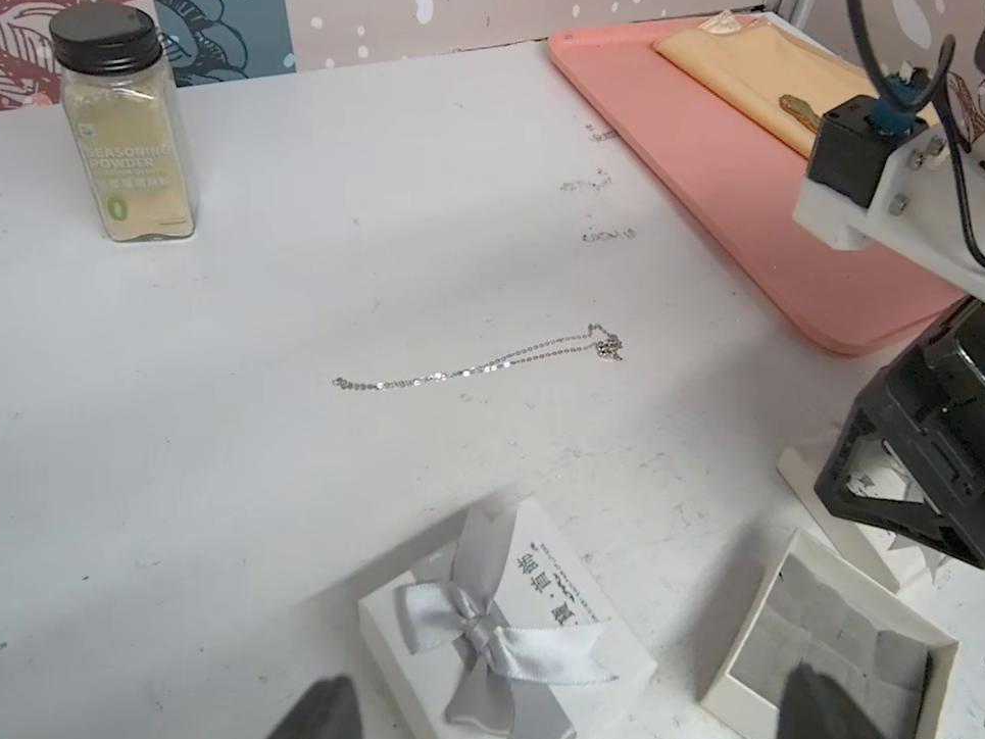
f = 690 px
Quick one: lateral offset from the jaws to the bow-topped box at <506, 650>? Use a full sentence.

The off-center distance of the bow-topped box at <506, 650> from the gripper centerline is 0.8 in to the left.

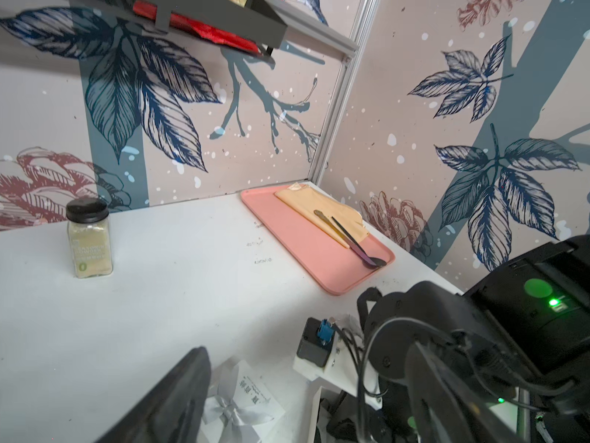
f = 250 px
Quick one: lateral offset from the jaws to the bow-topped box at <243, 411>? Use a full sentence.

The off-center distance of the bow-topped box at <243, 411> from the gripper centerline is 2.6 in to the left.

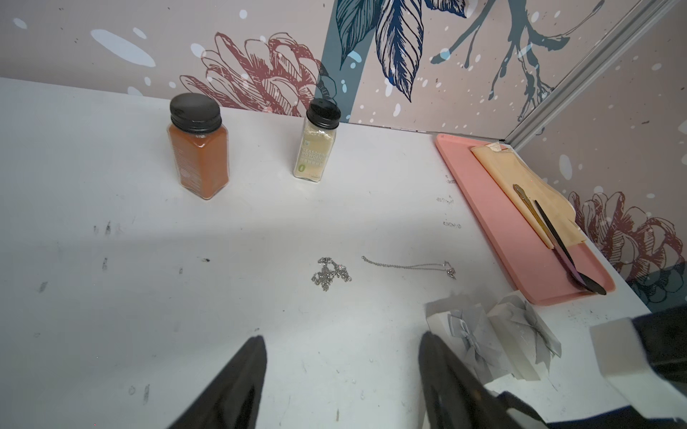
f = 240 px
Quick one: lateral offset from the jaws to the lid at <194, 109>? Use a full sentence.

The off-center distance of the lid at <194, 109> from the gripper centerline is 5.5 in to the left.

